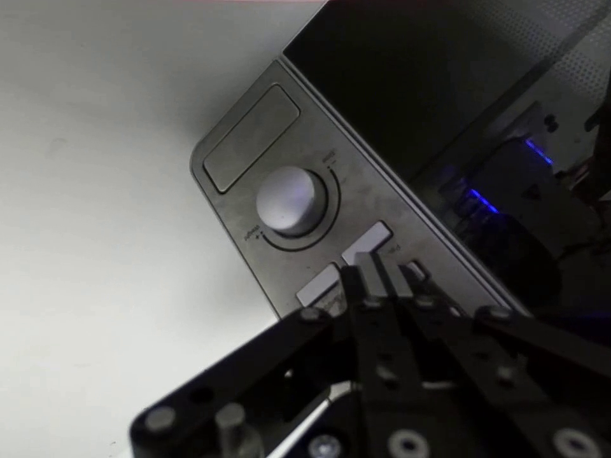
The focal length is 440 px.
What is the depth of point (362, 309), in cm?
12.0
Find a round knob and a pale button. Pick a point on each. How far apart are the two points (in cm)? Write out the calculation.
Round knob: at (289, 200), depth ≈ 19.1 cm
Pale button: at (364, 243), depth ≈ 18.1 cm
Gap in the image plane ≈ 3.6 cm
Depth gap = 19.1 − 18.1 = 1.0 cm
Straight-line distance = √(gap in the image plane² + depth gap²) = √(3.6² + 1.0²) = 3.7 cm
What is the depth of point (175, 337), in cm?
44.0
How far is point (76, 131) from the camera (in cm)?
21.4
